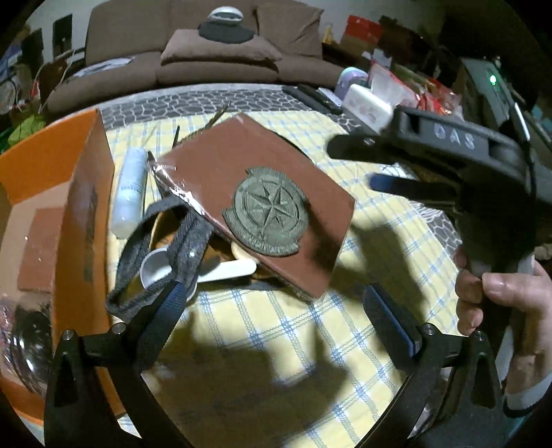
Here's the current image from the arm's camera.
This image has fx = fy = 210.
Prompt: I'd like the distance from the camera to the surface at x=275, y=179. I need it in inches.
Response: 7.6 inches

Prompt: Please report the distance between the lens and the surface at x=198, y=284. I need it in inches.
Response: 6.9 inches

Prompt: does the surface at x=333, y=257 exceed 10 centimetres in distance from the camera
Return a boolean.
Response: true

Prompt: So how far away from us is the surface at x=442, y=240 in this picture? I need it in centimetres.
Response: 29.3 centimetres

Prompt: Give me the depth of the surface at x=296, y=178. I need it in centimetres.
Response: 21.0 centimetres

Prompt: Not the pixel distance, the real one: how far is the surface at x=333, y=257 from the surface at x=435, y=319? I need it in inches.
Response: 7.1 inches

